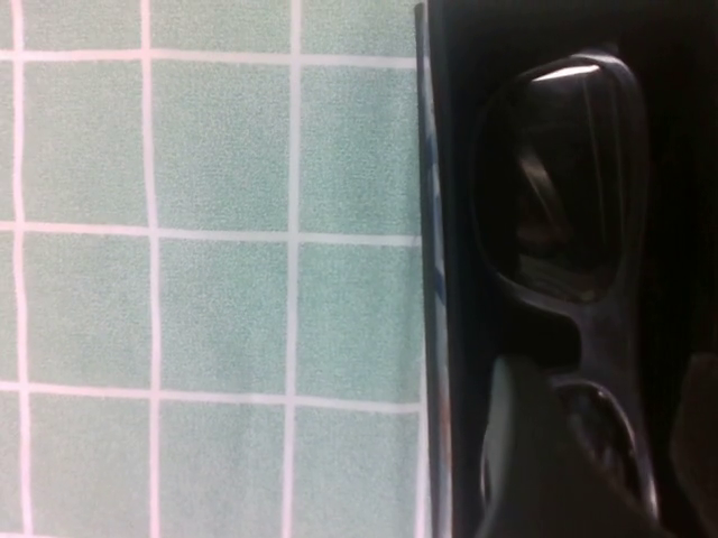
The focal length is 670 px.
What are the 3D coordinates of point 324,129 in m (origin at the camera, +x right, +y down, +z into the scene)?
(-0.007, -0.041, 0.186)

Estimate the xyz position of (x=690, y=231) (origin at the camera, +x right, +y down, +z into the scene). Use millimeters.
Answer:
(76, -10, 152)

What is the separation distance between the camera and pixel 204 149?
18.9 cm

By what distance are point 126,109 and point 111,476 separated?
0.350 ft

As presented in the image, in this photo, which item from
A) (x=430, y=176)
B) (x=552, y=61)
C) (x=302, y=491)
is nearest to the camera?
(x=552, y=61)

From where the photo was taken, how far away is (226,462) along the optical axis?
0.650 feet

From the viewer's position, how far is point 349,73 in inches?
7.26

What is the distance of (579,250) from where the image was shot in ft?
0.504

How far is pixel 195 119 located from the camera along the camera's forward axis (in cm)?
18.8

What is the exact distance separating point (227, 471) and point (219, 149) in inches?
3.67

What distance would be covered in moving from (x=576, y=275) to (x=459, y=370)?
34 mm

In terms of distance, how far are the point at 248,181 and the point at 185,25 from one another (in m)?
0.045

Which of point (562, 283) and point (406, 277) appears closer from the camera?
point (562, 283)

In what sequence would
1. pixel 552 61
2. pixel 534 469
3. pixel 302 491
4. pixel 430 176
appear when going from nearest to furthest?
pixel 534 469 → pixel 552 61 → pixel 430 176 → pixel 302 491

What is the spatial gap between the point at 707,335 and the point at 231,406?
12.5 cm

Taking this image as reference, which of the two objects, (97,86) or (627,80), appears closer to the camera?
(627,80)

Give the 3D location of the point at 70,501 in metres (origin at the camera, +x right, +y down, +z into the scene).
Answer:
(-0.083, 0.067, 0.203)

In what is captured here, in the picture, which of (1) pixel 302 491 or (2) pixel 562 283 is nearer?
(2) pixel 562 283

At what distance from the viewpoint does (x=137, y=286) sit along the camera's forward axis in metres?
0.194

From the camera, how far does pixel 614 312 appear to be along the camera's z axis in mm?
153

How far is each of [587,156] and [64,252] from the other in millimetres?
143

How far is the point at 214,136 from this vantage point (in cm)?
18.8

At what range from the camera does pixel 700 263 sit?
0.152 meters
